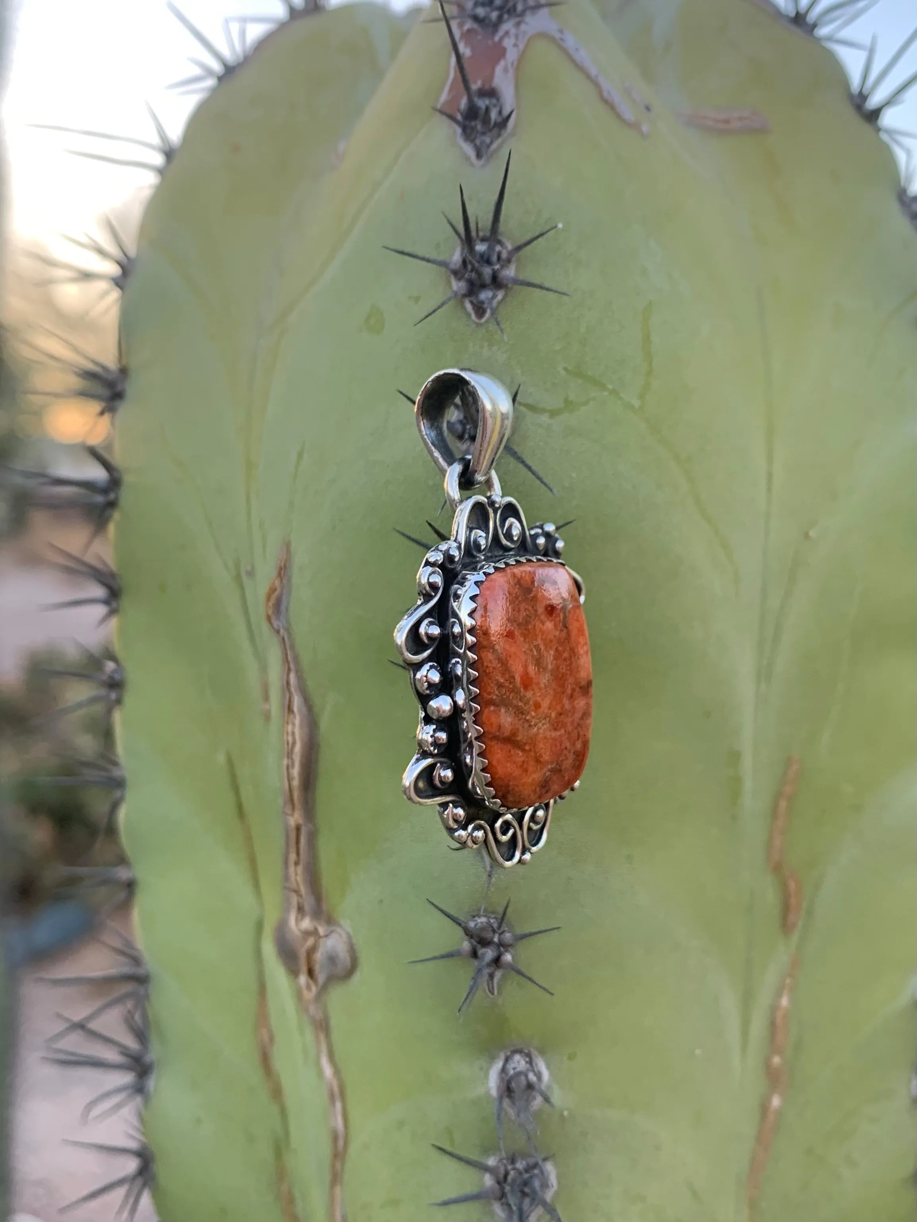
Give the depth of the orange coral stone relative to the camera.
148 mm.

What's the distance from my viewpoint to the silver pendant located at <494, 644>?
146 mm.

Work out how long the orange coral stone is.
25 mm.

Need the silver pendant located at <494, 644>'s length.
51 mm.

